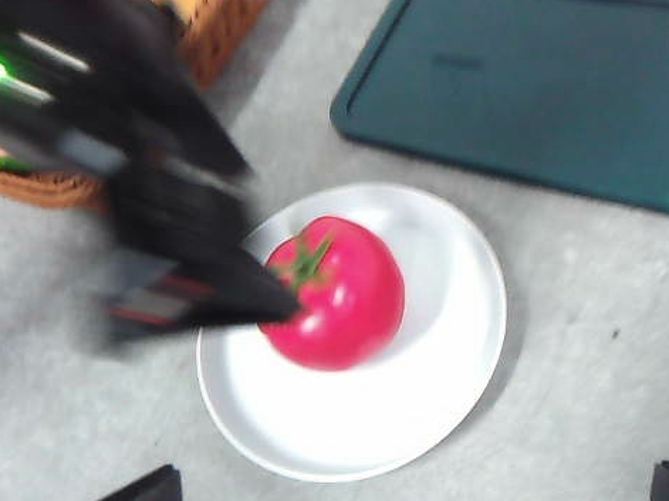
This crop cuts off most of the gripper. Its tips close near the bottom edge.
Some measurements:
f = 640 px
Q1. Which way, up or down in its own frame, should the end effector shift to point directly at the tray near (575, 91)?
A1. up

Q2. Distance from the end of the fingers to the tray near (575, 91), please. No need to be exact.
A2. 35 cm

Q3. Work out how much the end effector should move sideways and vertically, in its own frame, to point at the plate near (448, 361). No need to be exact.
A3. 2 cm right; 7 cm down

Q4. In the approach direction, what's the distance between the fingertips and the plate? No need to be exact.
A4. 22 cm

